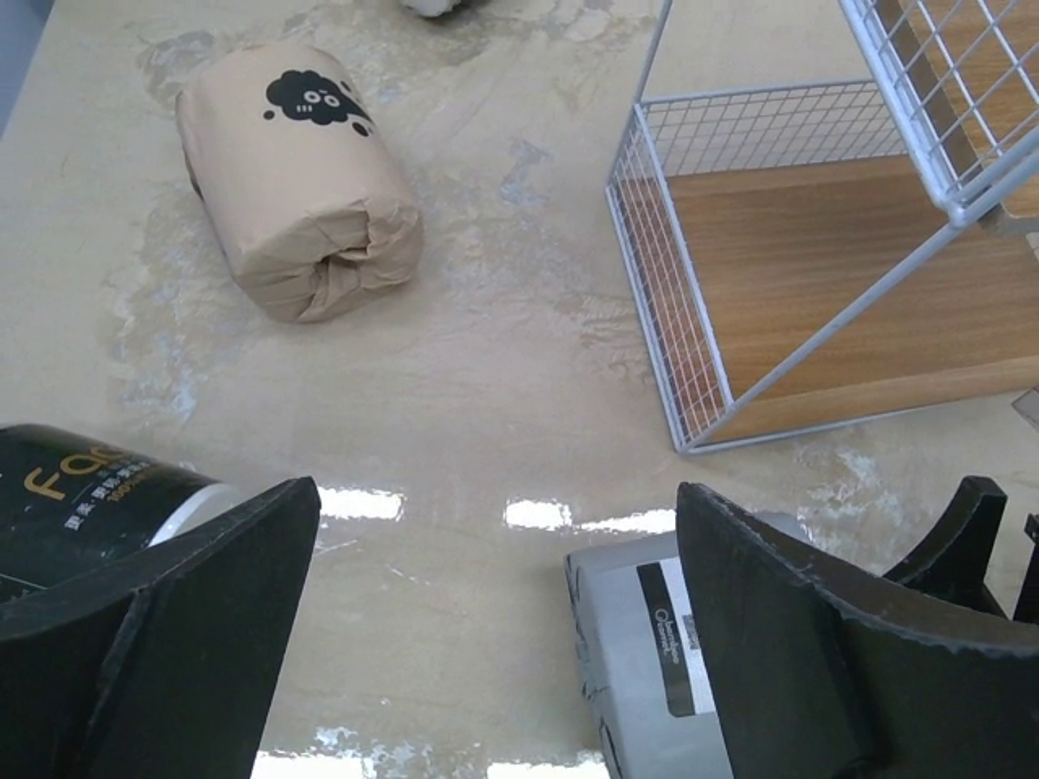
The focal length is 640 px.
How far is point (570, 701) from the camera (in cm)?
33.5
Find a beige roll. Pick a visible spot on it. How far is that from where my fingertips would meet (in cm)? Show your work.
Where the fingertips would meet: at (494, 499), depth: about 14.8 cm
Beige roll: at (312, 206), depth: about 30.7 cm
Forward = object depth - fingertip depth = 30.7 - 14.8 = 15.9 cm
Right of the fingertips: about -9.8 cm
Down from the fingertips: about -11.6 cm
Total distance = sqrt(forward^2 + right^2 + down^2) = sqrt(15.9^2 + (-9.8)^2 + (-11.6)^2) = 22.0 cm
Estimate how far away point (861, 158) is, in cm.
46.0
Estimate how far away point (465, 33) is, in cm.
48.0
